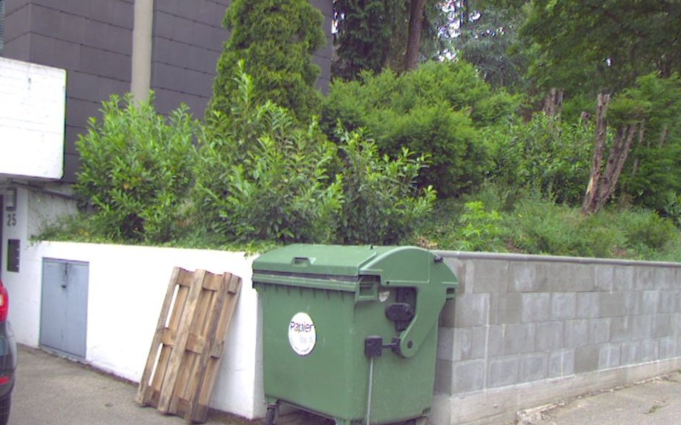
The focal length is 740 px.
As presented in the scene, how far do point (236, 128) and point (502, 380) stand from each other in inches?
130

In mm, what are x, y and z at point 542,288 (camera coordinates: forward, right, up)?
(6620, 1730, -647)

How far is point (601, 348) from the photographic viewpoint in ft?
24.3

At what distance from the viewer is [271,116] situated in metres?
6.87

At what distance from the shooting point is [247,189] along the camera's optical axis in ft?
21.7

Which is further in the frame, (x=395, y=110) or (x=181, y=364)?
(x=395, y=110)

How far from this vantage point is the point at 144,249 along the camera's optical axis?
7143mm

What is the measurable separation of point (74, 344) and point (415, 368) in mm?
4560

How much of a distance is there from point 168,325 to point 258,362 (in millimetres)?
969

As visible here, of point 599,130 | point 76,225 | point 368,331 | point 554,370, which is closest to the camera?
point 368,331

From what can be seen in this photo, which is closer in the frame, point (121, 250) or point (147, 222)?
point (121, 250)

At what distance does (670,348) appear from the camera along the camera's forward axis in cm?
870

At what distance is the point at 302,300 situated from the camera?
5.34 metres

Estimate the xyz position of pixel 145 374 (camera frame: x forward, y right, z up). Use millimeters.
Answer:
(6243, -1712, -1360)

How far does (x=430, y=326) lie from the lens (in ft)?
17.2

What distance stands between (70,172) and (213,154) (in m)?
3.57

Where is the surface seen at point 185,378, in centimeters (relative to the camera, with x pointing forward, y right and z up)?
(607, -131, -135)

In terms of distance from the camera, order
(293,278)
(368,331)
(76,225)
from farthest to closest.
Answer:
(76,225)
(293,278)
(368,331)

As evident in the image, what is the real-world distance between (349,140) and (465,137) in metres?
1.40

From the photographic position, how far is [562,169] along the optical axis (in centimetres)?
1453

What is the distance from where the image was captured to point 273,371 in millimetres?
5571

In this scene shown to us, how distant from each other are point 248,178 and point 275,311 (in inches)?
48.5

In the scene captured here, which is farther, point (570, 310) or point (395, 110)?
point (395, 110)
